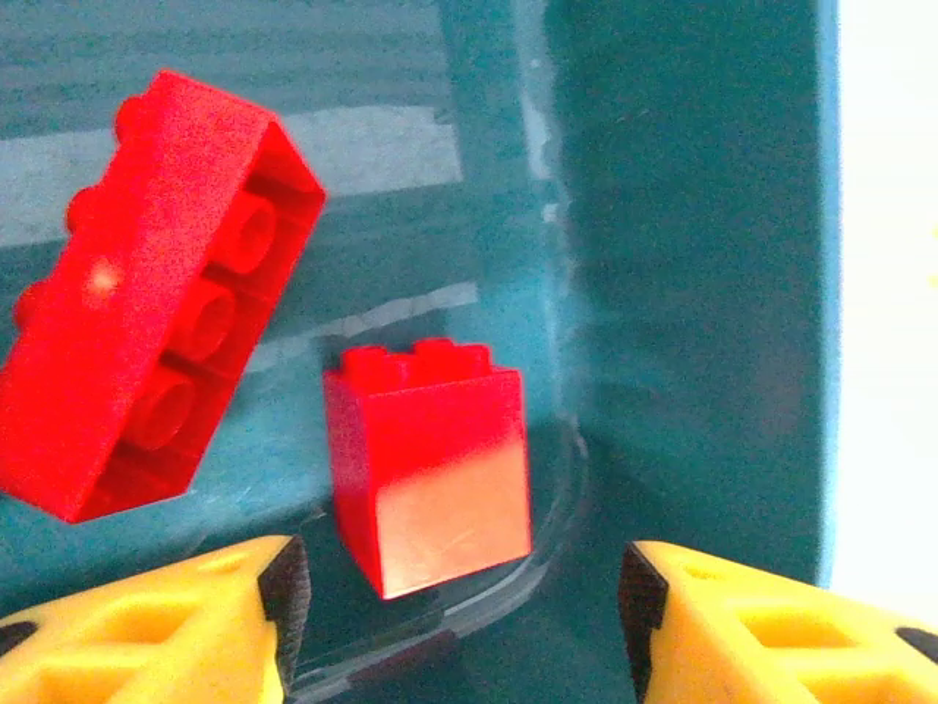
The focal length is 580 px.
**Question:** Estimate the straight-line distance from the gripper tips to the teal tub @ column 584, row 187. Report lengths in m. Return JSON.
**Answer:** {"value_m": 0.091}

